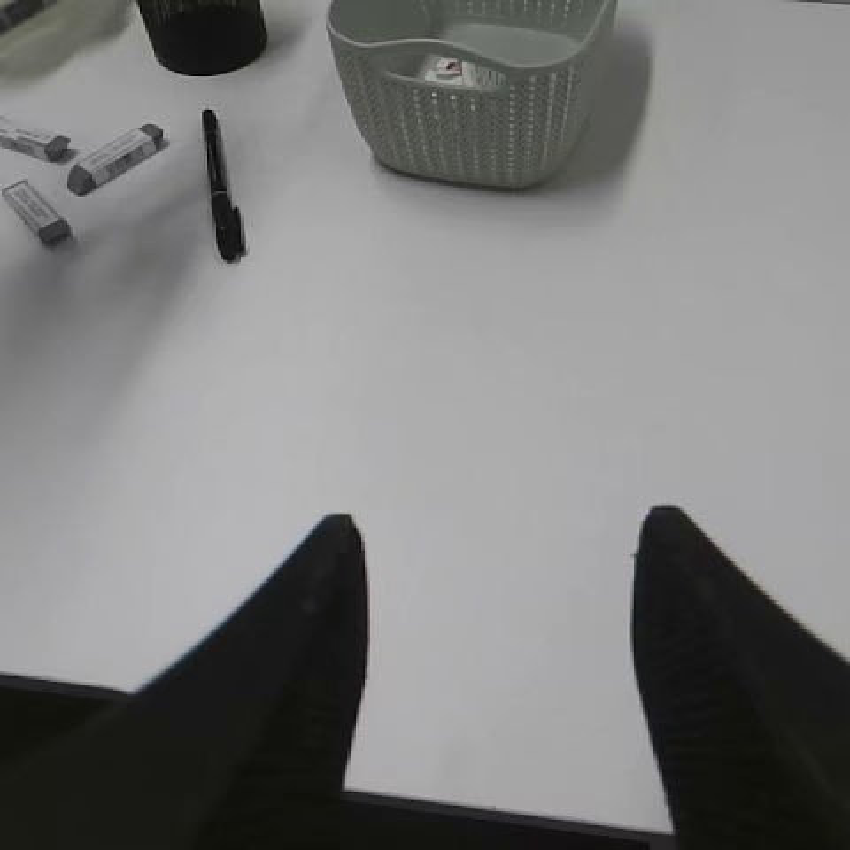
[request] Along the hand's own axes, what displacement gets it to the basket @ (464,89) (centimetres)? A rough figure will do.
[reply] left 1 centimetre, up 3 centimetres, forward 38 centimetres
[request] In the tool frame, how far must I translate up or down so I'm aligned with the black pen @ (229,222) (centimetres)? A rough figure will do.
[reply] down 4 centimetres
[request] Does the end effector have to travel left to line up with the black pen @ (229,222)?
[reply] yes
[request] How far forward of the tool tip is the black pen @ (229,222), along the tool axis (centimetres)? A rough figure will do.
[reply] 39 centimetres
